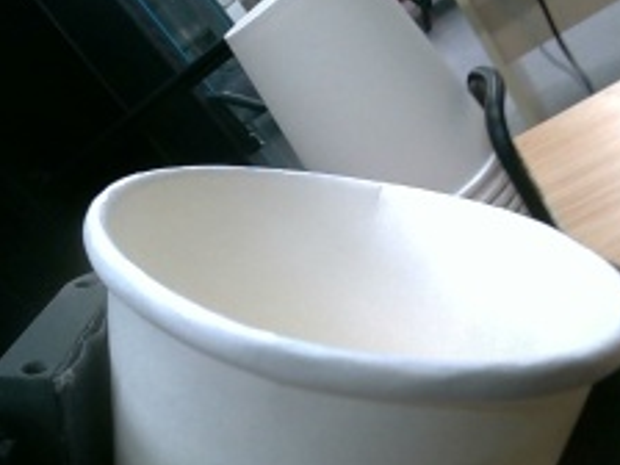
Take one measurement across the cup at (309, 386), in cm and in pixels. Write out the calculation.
Actual size ≈ 5.0 cm
Endpoints: (114, 386), (588, 386)
Size in the image = 588 − 114 = 474 px
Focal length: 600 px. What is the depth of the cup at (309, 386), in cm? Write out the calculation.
Distance from the camera = focal length × actual size / size in the image = 600 × 5.0 / 474 = 6.3 cm
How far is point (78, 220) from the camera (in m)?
1.446
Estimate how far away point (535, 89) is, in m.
1.542
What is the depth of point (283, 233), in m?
0.107
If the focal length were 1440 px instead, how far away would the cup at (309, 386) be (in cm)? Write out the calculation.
Distance from the camera = focal length × actual size / size in the image = 1440 × 5.0 / 474 = 15.2 cm
